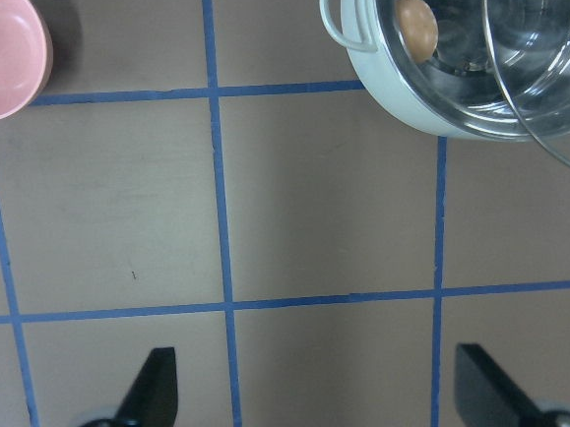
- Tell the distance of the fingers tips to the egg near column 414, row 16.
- roughly 32.1 centimeters
